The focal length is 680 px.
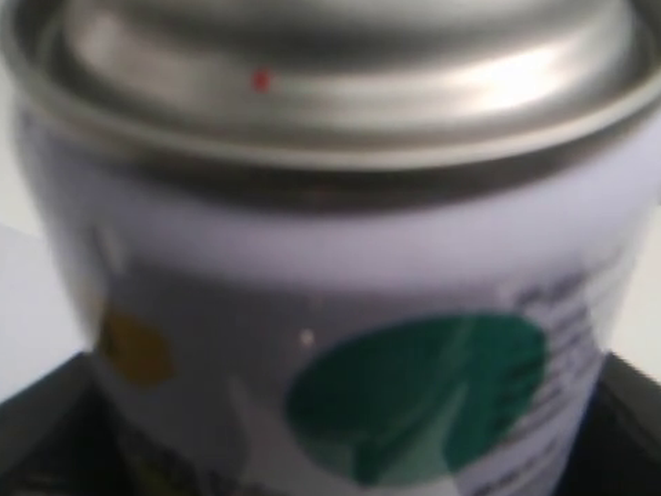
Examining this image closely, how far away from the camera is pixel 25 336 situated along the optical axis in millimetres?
310

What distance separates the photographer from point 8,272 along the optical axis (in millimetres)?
341

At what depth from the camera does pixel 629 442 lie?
0.084 m

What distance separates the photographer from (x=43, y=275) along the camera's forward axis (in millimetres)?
341

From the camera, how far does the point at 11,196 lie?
1.283 feet

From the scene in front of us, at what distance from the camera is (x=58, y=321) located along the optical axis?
317mm

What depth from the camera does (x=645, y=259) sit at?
376 mm

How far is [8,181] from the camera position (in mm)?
403

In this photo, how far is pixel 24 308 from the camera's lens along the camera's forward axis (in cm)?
32.2

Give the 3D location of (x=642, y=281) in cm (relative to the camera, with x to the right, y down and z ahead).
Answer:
(16.4, 1.7, 36.1)

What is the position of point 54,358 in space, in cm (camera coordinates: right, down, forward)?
(-11.9, 4.7, 30.0)

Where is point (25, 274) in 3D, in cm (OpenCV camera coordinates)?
(-15.0, 1.3, 34.1)
